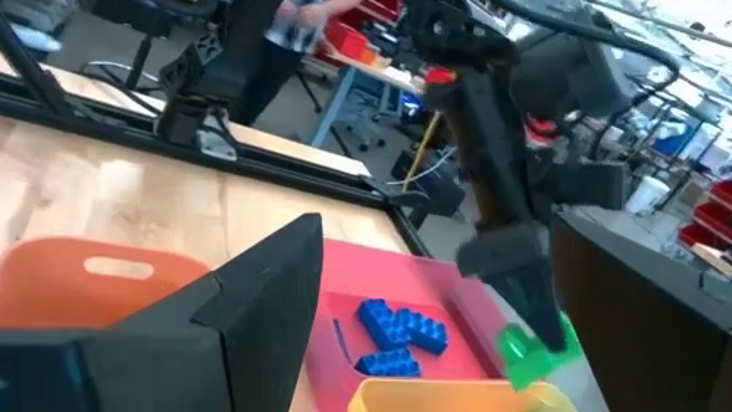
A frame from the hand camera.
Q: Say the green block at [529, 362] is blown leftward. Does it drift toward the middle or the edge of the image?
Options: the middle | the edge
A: the middle
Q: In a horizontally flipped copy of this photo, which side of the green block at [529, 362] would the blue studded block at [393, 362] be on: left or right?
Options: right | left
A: right
